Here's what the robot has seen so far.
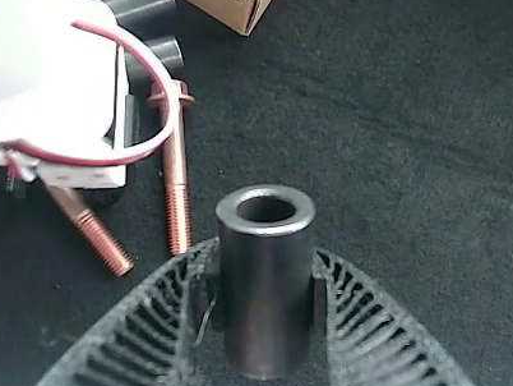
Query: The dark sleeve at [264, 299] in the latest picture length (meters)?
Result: Approximately 0.043 meters
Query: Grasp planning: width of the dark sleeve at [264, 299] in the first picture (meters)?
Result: Approximately 0.020 meters
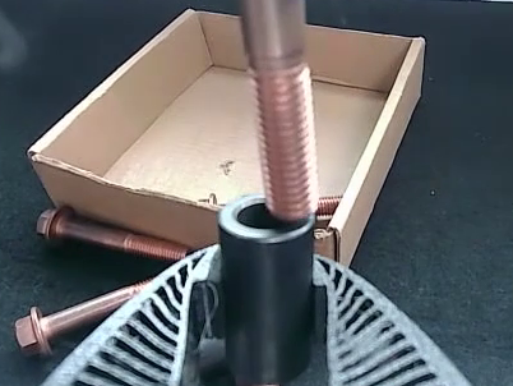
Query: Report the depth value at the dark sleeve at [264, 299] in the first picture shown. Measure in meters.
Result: Approximately 0.119 meters
